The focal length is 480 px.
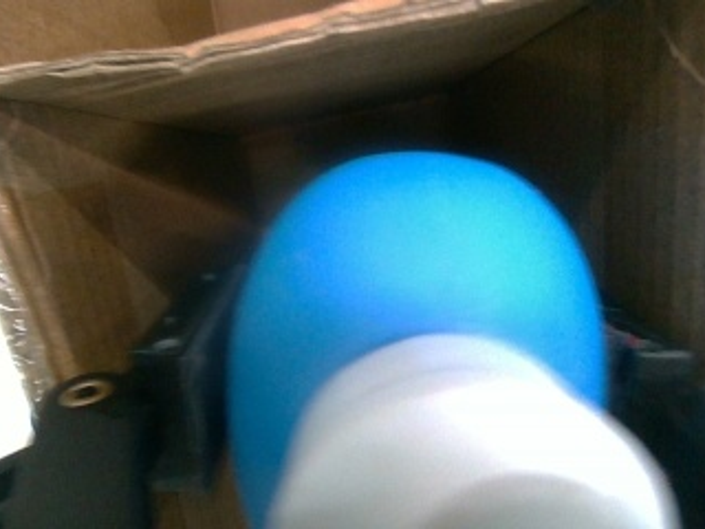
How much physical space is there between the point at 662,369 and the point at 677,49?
46mm

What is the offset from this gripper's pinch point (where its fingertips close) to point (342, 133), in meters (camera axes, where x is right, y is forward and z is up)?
(-0.011, 0.098, 0.066)

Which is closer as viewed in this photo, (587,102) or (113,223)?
(113,223)

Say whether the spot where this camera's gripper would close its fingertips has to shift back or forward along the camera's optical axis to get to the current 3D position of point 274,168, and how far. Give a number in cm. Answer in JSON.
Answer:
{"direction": "forward", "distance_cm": 10.1}

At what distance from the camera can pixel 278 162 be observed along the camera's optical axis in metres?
0.214

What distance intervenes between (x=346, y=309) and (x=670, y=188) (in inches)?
2.20

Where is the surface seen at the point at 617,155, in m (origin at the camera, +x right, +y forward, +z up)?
(0.049, 0.090, 0.020)

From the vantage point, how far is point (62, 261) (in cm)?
7.4

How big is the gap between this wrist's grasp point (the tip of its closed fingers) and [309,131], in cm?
12.1

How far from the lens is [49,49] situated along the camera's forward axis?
7.4 centimetres

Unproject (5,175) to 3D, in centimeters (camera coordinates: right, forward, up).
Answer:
(-4.6, 6.2, 1.2)

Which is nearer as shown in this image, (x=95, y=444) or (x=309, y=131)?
(x=95, y=444)

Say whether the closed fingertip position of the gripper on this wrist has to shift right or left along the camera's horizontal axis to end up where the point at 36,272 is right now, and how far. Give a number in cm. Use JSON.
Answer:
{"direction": "left", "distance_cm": 5.0}

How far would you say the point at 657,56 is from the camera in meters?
0.074

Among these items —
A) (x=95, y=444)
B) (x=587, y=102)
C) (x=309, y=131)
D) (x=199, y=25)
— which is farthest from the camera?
(x=309, y=131)

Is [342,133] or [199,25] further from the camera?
[342,133]

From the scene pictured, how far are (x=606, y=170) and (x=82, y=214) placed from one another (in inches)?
3.87

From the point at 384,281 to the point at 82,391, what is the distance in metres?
0.045

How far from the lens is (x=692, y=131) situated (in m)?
0.070

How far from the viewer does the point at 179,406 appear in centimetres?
6.9

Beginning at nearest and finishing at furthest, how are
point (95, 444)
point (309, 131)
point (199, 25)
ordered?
point (95, 444) < point (199, 25) < point (309, 131)

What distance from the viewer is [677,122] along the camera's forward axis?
0.073 metres

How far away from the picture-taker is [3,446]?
0.269 metres

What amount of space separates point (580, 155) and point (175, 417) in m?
0.094

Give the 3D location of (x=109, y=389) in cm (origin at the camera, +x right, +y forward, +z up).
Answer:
(-3.4, 6.5, -1.7)

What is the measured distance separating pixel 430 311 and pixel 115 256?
0.050 m

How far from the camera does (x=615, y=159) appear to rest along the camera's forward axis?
0.302 feet
